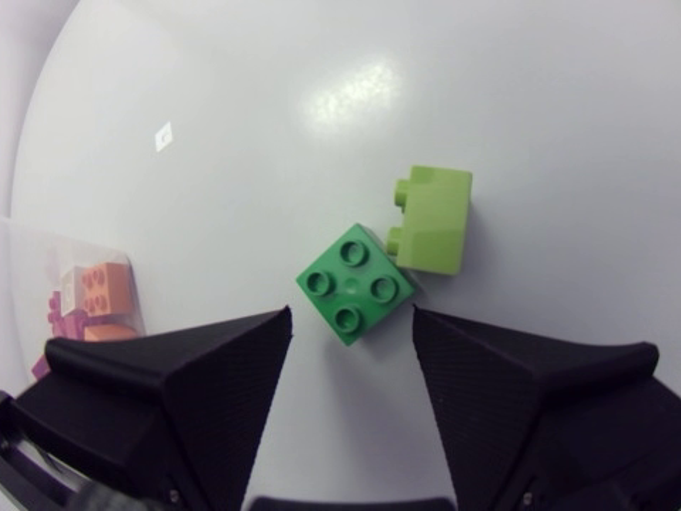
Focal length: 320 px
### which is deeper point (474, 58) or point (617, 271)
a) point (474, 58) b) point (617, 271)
a

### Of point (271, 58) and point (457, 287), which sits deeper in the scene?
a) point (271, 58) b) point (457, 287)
a

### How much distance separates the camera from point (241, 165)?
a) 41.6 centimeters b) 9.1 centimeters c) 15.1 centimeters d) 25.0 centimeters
c

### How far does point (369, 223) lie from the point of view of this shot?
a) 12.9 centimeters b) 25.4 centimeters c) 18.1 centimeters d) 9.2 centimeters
a

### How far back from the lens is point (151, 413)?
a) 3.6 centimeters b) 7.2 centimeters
a

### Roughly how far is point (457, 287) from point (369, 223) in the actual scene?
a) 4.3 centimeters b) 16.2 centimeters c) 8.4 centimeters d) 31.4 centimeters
a

